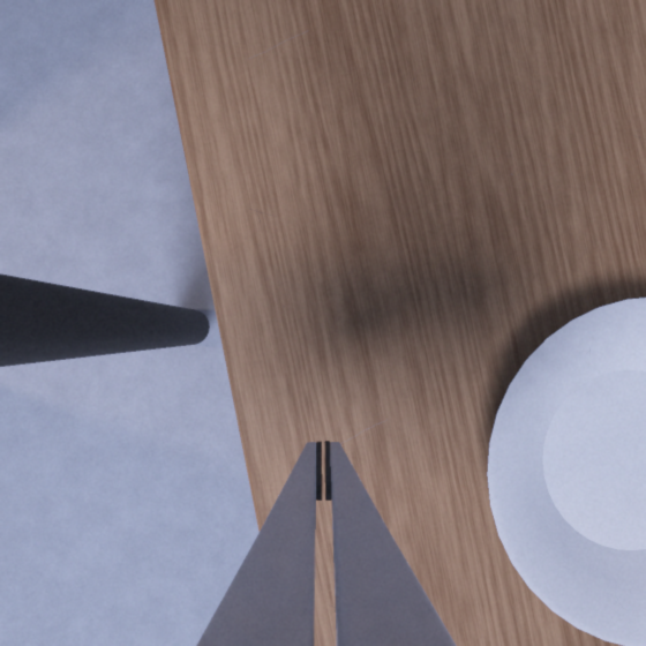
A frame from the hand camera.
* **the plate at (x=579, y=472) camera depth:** 18.6 centimetres.
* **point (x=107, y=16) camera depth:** 103.3 centimetres.
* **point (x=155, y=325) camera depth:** 66.9 centimetres.
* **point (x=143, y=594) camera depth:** 100.7 centimetres.
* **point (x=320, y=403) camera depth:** 18.8 centimetres.
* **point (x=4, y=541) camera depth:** 100.1 centimetres.
